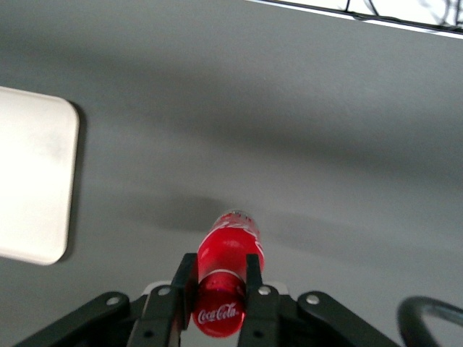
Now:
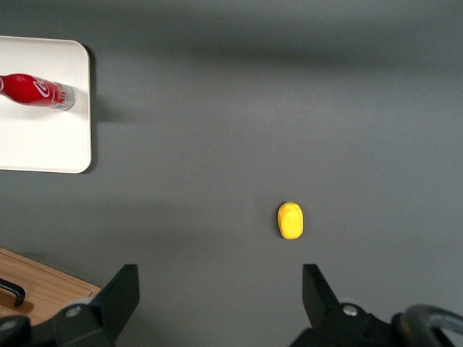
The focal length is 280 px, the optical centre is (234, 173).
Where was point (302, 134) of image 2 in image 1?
[349, 259]
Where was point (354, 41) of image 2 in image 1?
[445, 145]
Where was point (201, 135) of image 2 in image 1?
hidden
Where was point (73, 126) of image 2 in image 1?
[49, 203]
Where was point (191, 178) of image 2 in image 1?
hidden
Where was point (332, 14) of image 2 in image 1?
[418, 104]
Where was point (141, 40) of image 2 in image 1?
[149, 106]
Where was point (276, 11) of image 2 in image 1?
[339, 92]
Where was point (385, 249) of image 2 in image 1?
out of view
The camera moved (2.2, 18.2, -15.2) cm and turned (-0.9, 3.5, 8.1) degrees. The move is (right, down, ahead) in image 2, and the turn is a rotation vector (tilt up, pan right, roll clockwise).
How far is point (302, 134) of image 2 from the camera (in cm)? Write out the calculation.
In image 1: (349, 259)
Lens distortion: small
Without the rotation = (349, 259) rotated by (0.9, -3.5, -8.1) degrees = (339, 237)
Disparity in y = 237 - 134 = 103 px
Pixels from centre = 237 - 173 = 64 px
Depth = (focal length * move down - pixels from centre * move ahead) / disparity = (280 * 18.2 - 64 * (-15.2)) / 103 = (5096 - (-972.8)) / 103 = 6068.8 / 103 = 58.9 cm
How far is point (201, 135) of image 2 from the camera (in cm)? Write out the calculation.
In image 1: hidden, so can't triangulate
Depth by eye ~ 57.9 cm
